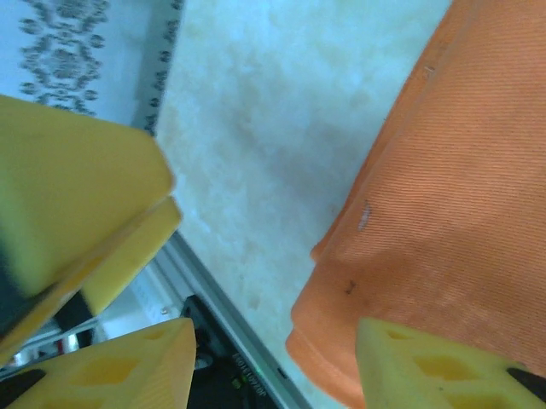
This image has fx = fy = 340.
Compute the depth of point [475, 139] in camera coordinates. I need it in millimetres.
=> 121
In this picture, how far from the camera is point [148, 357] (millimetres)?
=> 69
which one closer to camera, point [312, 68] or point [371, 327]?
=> point [371, 327]
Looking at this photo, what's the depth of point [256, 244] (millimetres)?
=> 275
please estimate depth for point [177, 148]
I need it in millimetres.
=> 339
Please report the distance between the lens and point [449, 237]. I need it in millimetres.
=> 135
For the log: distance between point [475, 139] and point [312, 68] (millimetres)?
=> 124
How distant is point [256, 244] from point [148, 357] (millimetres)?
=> 206
